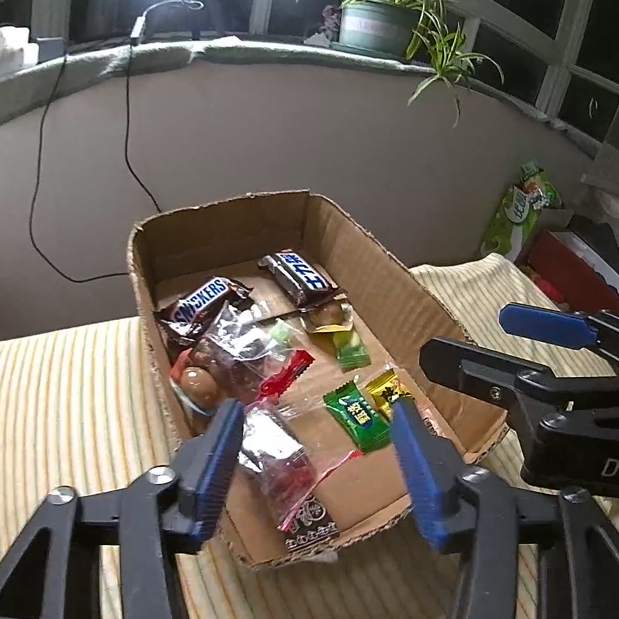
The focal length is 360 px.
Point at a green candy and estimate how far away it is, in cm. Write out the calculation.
Position in the image: (357, 415)
Opposite edges: (344, 429), (373, 406)
Size in pixels = √((373 − 344)² + (429 − 406)²) = 37 px
Actual size ≈ 2.3 cm
Distance from the camera = focal length × actual size / size in pixels = 360 × 2.3 / 37 = 22.4 cm
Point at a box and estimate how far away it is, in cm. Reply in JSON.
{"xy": [372, 272], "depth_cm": 27.5}
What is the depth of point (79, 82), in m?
0.315
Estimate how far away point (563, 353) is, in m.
0.304
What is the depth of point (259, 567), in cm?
10.6
